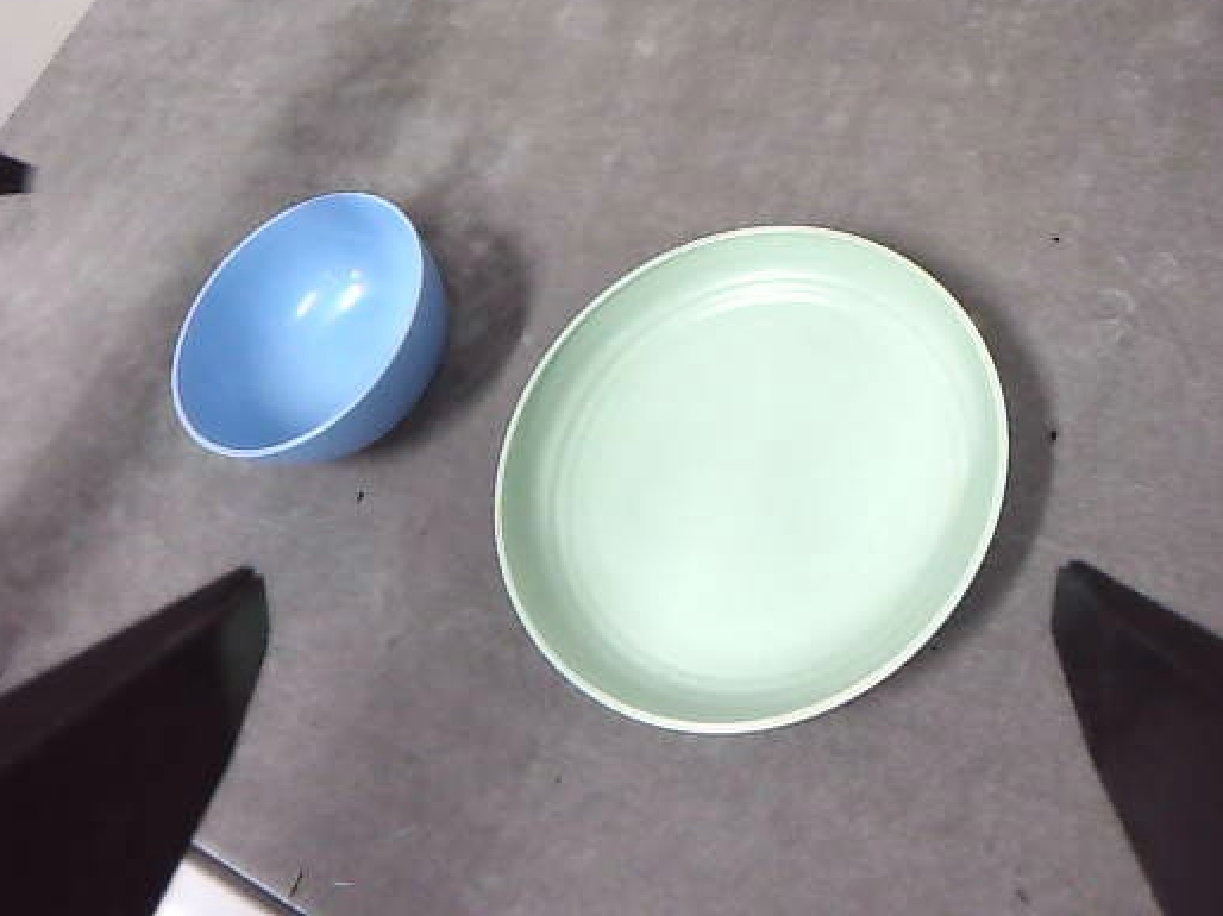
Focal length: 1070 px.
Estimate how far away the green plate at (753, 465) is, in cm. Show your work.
Actual size ≈ 19.6 cm
Edge pixels: (560, 669), (940, 289)
Size in the image = sqrt((940 - 560)^2 + (669 - 289)^2) = 537 px
Depth = focal length * actual size / size in the image = 1070 * 19.6 / 537 = 39.1 cm
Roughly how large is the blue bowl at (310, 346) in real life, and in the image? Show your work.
Actual size ≈ 13.3 cm
Edge pixels: (184, 422), (431, 257)
Size in the image = sqrt((431 - 184)^2 + (422 - 257)^2) = 297 px
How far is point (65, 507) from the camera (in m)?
0.563
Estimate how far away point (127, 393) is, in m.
0.588
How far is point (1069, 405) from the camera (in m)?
0.383
